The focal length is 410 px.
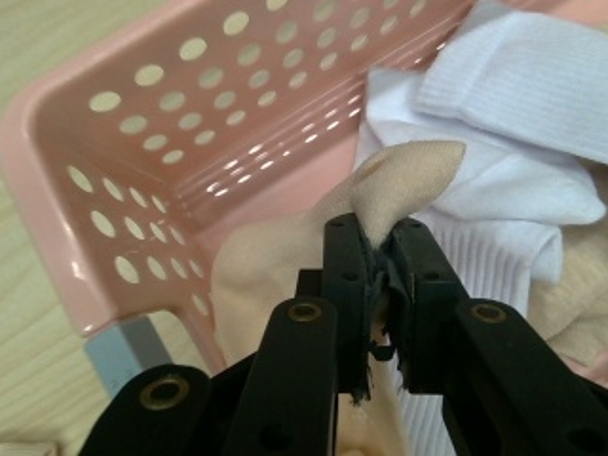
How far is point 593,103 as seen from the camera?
13.8cm

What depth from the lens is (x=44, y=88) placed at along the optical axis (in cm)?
11.4

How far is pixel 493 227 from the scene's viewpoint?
0.14 metres

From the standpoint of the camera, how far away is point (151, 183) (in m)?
0.17

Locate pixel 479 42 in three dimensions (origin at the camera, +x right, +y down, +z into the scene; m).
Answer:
(0.073, -0.077, 0.166)

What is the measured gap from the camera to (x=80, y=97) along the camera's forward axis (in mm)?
121

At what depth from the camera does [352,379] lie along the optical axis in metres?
0.08

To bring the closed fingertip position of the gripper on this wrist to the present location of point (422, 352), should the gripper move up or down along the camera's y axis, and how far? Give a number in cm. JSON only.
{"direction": "down", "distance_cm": 1.7}

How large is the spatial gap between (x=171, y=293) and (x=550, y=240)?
0.409 feet

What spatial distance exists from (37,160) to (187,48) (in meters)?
0.05

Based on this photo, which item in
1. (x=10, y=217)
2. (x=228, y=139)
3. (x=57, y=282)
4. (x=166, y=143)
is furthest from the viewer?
(x=10, y=217)

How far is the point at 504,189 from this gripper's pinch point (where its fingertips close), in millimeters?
59

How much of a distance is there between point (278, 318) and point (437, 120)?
0.412 ft

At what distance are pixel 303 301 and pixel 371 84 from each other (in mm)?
128

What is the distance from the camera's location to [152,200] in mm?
165

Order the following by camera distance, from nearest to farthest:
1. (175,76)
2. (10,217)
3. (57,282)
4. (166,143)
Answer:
(57,282) < (175,76) < (166,143) < (10,217)

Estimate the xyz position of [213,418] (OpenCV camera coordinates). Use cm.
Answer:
(-1.3, 2.8, 6.2)

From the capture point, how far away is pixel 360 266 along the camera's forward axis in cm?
8.7

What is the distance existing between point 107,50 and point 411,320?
10.4 cm

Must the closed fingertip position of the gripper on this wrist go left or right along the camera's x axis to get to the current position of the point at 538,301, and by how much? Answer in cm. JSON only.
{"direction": "right", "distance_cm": 6.6}

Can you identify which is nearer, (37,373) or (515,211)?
(515,211)

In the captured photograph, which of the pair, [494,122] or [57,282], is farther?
[494,122]

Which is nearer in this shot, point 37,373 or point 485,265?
point 485,265

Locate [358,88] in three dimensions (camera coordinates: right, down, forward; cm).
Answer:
(2.5, -6.4, 18.7)

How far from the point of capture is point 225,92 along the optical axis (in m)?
0.15

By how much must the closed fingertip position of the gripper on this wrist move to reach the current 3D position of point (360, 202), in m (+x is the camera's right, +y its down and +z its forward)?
(-0.003, -0.015, 0.002)

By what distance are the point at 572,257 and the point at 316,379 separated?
0.13 metres
